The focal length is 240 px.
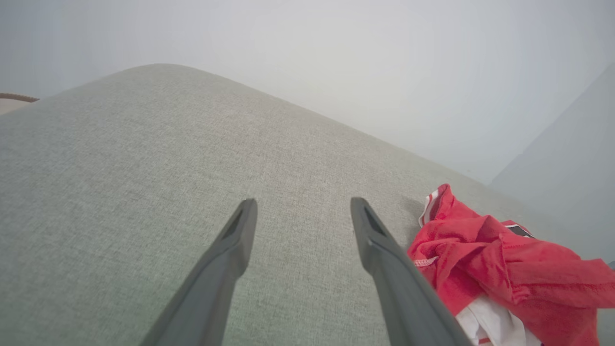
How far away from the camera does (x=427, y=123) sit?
26.93 inches

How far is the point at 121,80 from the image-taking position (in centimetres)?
33.9

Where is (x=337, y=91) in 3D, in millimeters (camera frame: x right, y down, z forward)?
(80, -252, 654)

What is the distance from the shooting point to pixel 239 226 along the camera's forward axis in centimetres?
8.7

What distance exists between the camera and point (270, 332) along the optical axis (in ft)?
0.532

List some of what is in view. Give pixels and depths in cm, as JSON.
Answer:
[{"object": "garment", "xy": [504, 259], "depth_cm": 19.0}, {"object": "cushion", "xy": [143, 167], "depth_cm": 21.6}]

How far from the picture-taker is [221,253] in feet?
0.247

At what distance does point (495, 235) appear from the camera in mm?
224

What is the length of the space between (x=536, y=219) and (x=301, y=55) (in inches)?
25.50

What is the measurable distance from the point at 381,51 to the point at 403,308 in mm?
661

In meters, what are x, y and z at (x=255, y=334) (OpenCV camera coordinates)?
(-0.036, 0.104, 0.158)

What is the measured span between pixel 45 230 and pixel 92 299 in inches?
2.52

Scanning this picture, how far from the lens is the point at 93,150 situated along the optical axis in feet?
0.705

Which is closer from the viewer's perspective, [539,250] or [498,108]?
[539,250]

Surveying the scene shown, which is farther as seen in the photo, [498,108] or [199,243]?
[498,108]

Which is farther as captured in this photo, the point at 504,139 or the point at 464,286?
the point at 504,139

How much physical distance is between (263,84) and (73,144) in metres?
0.514

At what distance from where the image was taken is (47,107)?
24.6 cm
